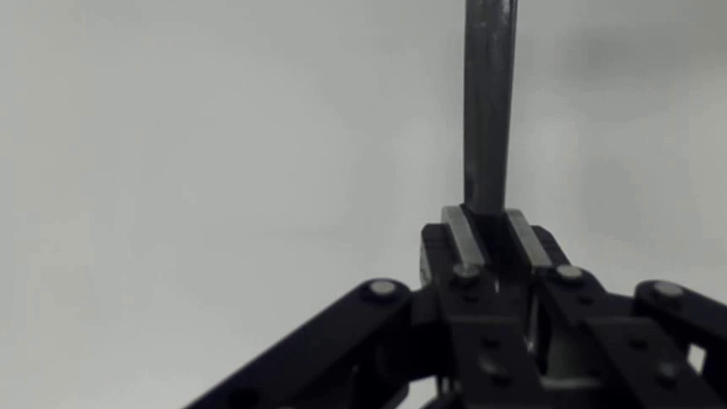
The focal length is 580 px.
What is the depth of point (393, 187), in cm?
23.0
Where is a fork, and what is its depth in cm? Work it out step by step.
Position in the image: (490, 43)
Edge pixels: (464, 44), (514, 44)
Size in pixels = 514 - 464 = 50 px
True size ≈ 1.3 cm
Distance from the camera = focal length * true size / size in pixels = 580 * 1.3 / 50 = 15.1 cm
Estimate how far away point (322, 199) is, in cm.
24.1
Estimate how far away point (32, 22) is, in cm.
29.1
